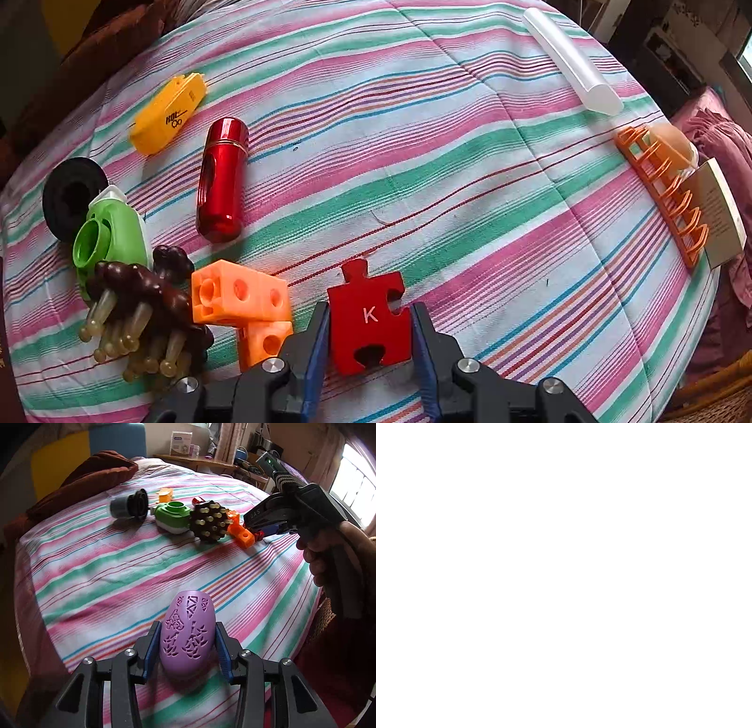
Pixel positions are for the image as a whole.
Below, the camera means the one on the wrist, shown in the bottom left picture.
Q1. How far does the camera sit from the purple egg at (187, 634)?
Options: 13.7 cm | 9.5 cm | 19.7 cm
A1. 9.5 cm

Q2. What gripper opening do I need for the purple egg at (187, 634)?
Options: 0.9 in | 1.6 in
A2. 1.6 in

